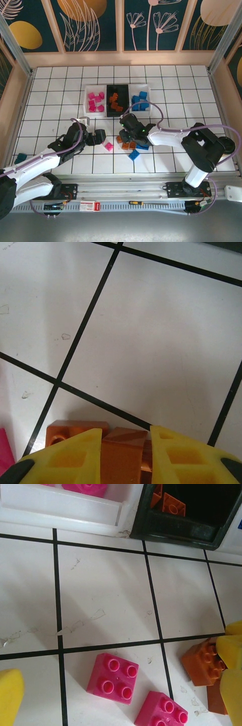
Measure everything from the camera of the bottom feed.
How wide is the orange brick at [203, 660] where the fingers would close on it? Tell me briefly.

Just about 3.5 centimetres.

